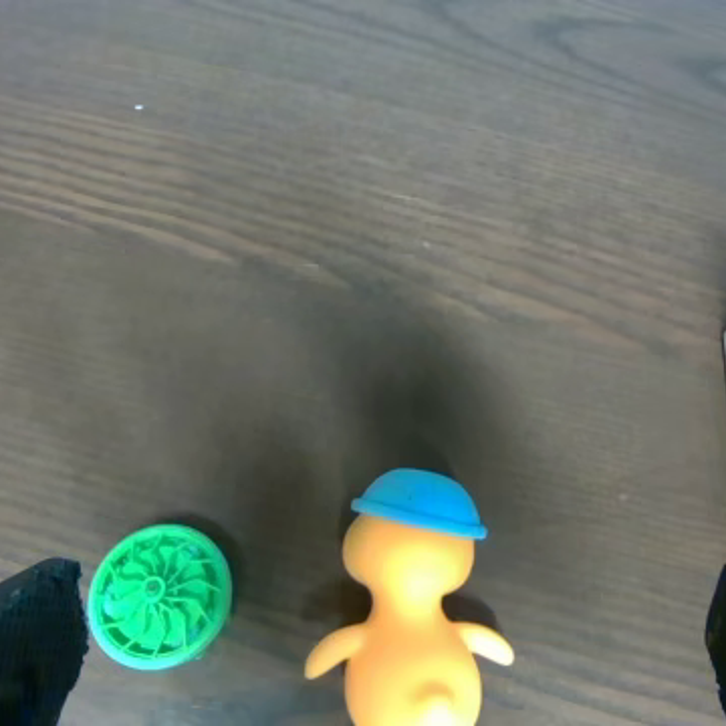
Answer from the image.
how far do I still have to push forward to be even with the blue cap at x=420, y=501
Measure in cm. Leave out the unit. 13.0
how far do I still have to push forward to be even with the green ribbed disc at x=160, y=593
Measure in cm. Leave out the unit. 10.9
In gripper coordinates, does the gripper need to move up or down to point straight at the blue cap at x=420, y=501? down
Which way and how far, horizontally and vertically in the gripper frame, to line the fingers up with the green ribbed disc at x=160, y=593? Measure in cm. left by 8.4 and down by 11.1
